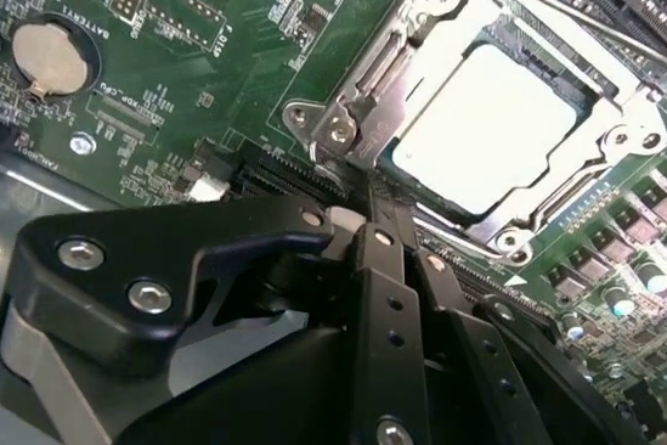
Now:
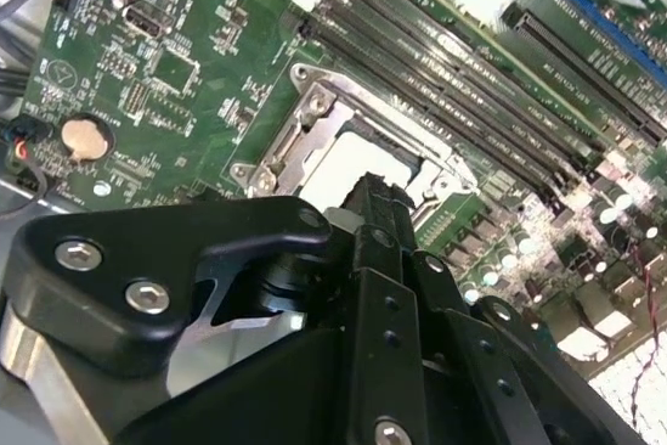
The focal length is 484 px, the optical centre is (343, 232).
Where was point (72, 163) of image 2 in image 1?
[34, 102]
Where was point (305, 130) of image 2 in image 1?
[414, 43]
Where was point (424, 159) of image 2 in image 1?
[599, 97]
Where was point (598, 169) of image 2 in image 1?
out of view
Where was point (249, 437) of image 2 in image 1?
on the gripper
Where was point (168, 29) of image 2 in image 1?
out of view
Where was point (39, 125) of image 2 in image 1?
out of view
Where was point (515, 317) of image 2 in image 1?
on the gripper
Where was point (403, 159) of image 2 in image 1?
[565, 97]
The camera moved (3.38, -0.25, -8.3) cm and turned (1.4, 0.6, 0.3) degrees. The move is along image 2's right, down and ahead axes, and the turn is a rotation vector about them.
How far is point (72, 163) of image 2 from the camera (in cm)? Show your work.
Same point in image 1: (34, 102)
Lens distortion: small
With the camera's turn undone = (34, 102) rotated by (-1.4, -0.6, -0.3) degrees = (28, 115)
Parallax in y = 115 - 163 = -48 px
Pixels from centre = 115 - 232 = -117 px
Depth = (focal length × move down - pixels from centre × move ahead) / parallax = (484 × (-0.25) - (-117) × (-8.3)) / (-48) = (-121 - 971.1) / (-48) = -1092.1 / (-48) = 22.8 cm
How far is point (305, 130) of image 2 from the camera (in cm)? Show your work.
Same point in image 1: (414, 43)
Lens distortion: small
With the camera's turn undone = (414, 43) rotated by (-1.4, -0.6, -0.3) degrees = (407, 56)
Parallax in x = 407 - 305 = 102 px
Pixels from centre = 407 - 343 = 64 px
Depth = (focal length × move right - pixels from centre × move ahead) / parallax = (484 × 3.38 - 64 × (-8.3)) / 102 = (1635.92 - (-531.2)) / 102 = 2167.12 / 102 = 21.2 cm
